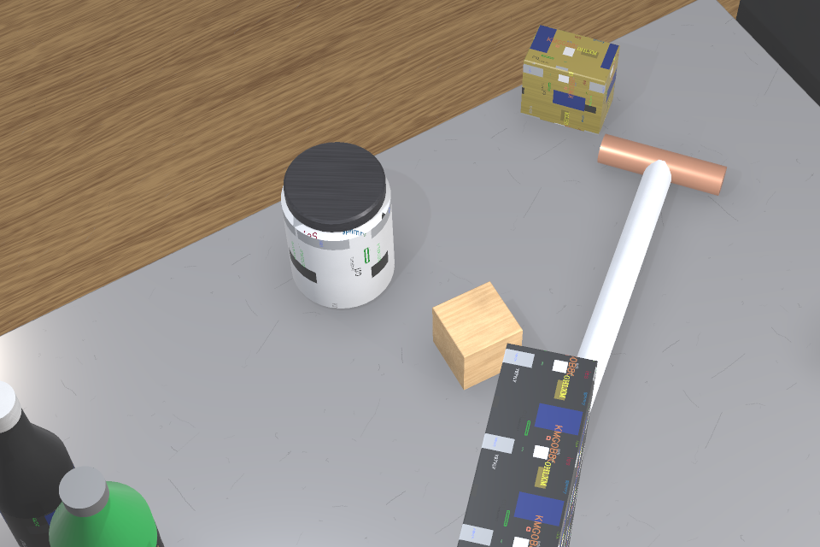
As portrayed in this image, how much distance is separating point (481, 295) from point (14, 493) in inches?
15.85

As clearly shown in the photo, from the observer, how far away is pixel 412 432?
124.6cm

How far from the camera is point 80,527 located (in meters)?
1.01

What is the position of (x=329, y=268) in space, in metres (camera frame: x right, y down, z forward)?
(-0.065, -0.004, 1.256)

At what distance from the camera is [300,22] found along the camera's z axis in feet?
8.09

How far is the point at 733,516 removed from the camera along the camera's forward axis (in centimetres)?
120.0

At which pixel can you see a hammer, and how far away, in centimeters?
(638, 232), 131.8 centimeters

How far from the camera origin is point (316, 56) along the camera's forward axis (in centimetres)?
242.7

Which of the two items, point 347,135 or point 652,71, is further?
point 347,135

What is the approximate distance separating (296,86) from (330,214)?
1212mm

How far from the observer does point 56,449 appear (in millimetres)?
1074

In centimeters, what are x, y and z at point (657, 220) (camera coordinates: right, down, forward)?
(21.3, -4.6, 133.9)

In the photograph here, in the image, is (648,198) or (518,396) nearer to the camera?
(518,396)

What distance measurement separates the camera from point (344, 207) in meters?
1.22

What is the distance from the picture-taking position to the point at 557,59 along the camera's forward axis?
53.60 inches

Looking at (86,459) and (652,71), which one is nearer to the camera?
(86,459)

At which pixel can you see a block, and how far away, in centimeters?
(475, 333), 123.4 centimeters

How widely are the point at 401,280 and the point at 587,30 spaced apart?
3.994 ft

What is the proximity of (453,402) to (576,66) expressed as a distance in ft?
1.05
